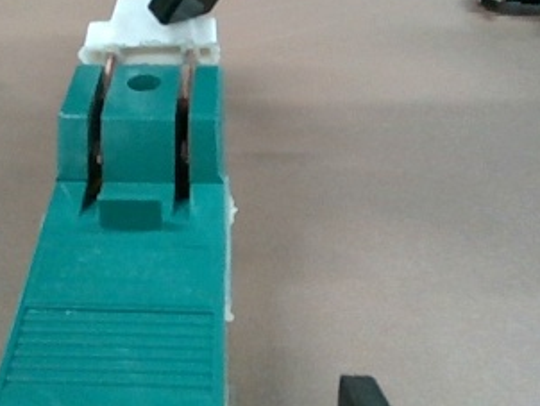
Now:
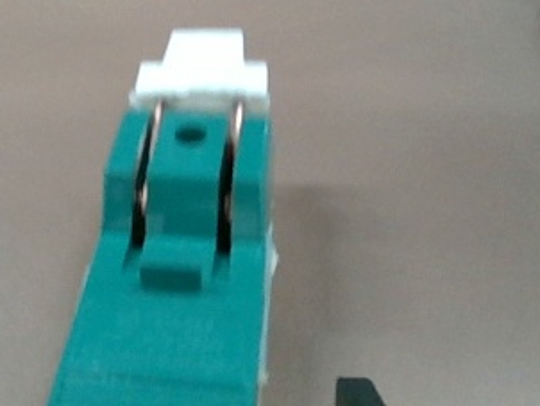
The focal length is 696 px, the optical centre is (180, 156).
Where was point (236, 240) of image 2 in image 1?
[195, 181]
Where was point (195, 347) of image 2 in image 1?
[160, 279]
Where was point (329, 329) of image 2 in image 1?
[290, 279]
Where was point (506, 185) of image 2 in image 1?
[450, 147]
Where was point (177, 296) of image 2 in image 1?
[138, 233]
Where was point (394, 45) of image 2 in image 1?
[334, 32]
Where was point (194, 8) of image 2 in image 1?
hidden
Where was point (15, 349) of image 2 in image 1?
out of view
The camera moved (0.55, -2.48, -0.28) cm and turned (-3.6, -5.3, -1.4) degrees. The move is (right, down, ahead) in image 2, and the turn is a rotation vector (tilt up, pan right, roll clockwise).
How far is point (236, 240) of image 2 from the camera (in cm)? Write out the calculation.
In image 1: (195, 181)
Lens distortion: small
With the camera's turn undone = (195, 181) rotated by (3.6, 5.3, 1.4) degrees = (260, 138)
Disparity in y = 138 - 240 = -102 px
Pixels from centre = 138 - 156 = -18 px
Depth = (focal length × move down - pixels from centre × move ahead) / disparity = (696 × (-2.48) - (-18) × (-0.28)) / (-102) = (-1726.08 - 5.04) / (-102) = -1731.12 / (-102) = 17.0 cm
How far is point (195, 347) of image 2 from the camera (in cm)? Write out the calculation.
In image 1: (160, 279)
Lens distortion: small
With the camera's turn undone = (160, 279) rotated by (3.6, 5.3, 1.4) degrees = (222, 235)
Disparity in y = 235 - 347 = -112 px
Pixels from centre = 235 - 156 = 79 px
Depth = (focal length × move down - pixels from centre × move ahead) / disparity = (696 × (-2.48) - 79 × (-0.28)) / (-112) = (-1726.08 - (-22.12)) / (-112) = -1703.96 / (-112) = 15.2 cm
